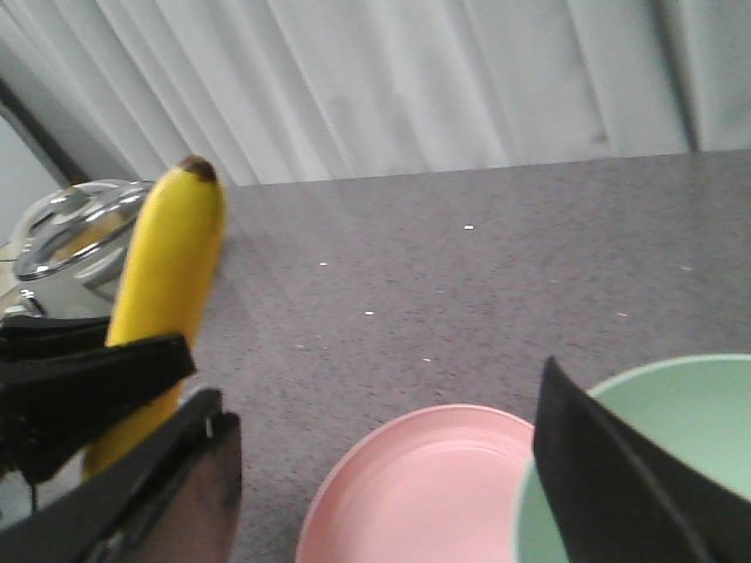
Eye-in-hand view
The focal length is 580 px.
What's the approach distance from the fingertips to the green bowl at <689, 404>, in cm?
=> The green bowl at <689, 404> is 17.1cm ahead.
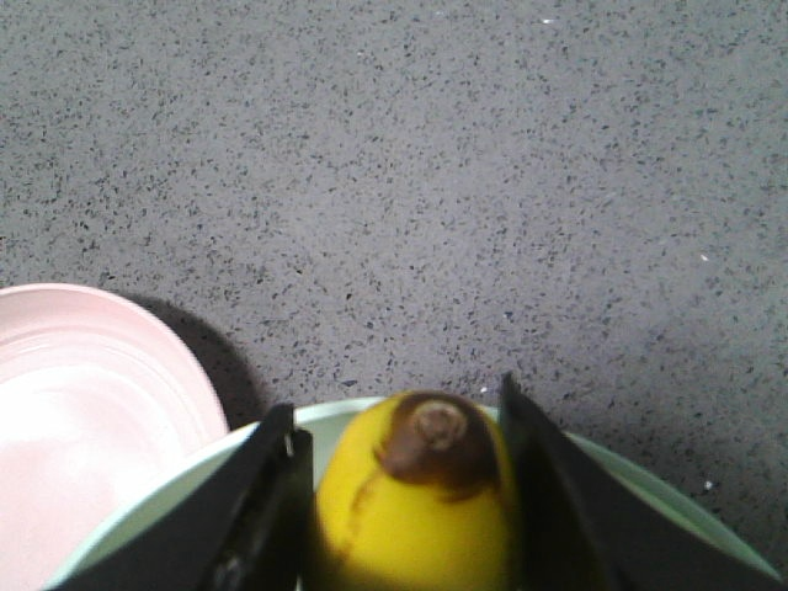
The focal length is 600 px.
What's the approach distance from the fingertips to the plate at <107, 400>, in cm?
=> The plate at <107, 400> is 12.3cm ahead.
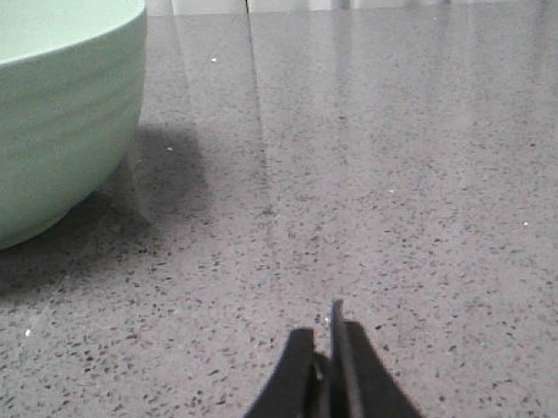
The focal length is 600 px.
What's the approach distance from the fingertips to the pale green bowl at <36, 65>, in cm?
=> The pale green bowl at <36, 65> is 12.1cm ahead.
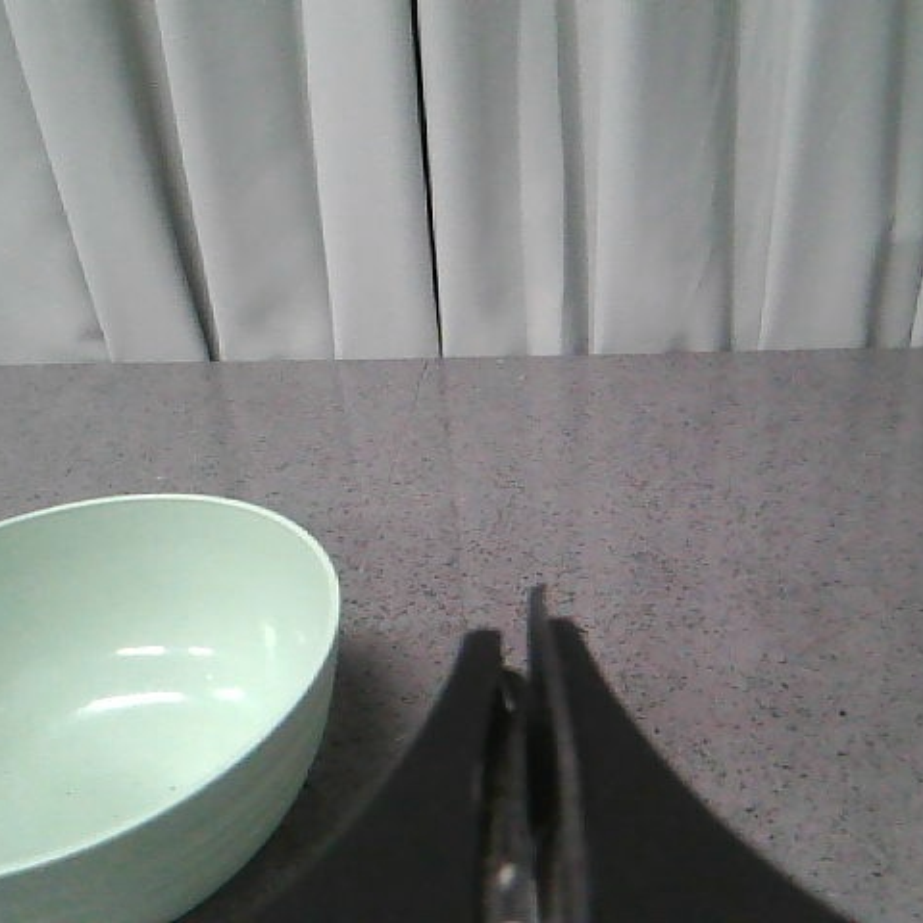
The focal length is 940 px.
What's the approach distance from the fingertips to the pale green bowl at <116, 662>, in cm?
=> The pale green bowl at <116, 662> is 26.8cm ahead.
